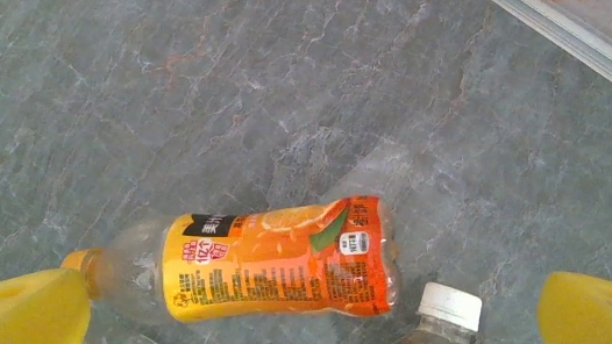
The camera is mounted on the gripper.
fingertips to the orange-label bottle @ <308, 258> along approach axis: 11.1cm
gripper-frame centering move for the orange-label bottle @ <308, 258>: left: 0.2cm and down: 9.4cm
